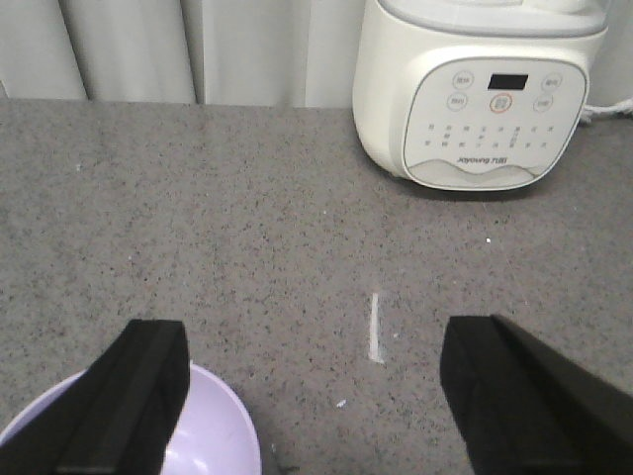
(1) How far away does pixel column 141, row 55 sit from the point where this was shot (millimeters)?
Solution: Approximately 569 millimeters.
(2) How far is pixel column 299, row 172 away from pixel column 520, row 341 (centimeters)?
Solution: They're about 43 centimeters apart.
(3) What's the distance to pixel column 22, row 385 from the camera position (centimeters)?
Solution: 32 centimeters or so.
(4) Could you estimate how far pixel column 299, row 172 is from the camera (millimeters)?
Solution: I'd say 510 millimeters.
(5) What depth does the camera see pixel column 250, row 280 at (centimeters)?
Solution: 40 centimeters.
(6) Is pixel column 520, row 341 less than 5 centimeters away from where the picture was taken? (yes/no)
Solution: No.
